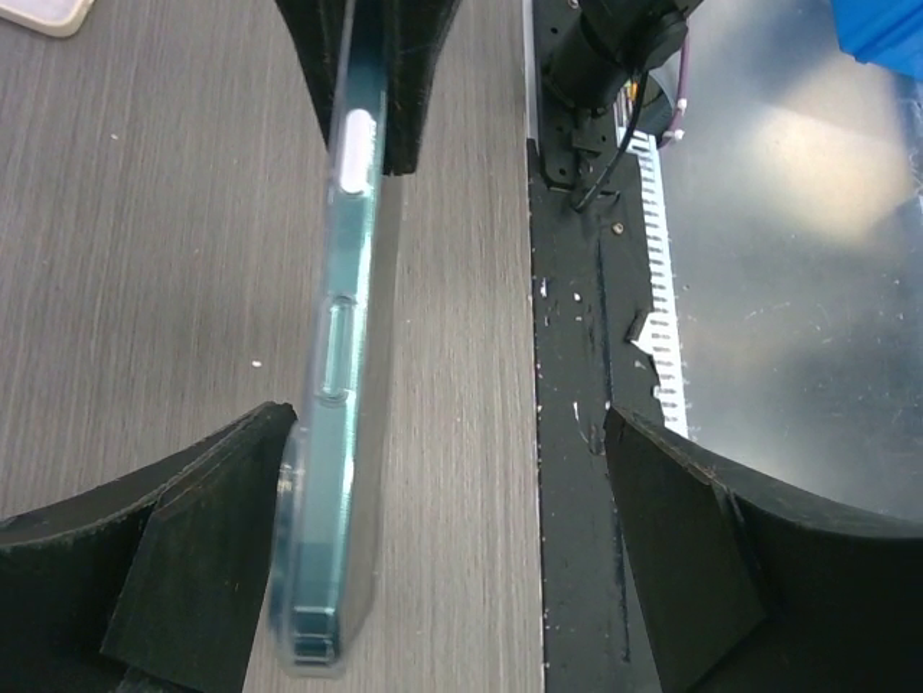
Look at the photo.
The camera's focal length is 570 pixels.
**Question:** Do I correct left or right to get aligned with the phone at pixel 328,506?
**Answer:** That's left.

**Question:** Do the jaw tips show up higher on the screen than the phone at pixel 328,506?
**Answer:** Yes.

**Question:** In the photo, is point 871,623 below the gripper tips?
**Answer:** Yes.

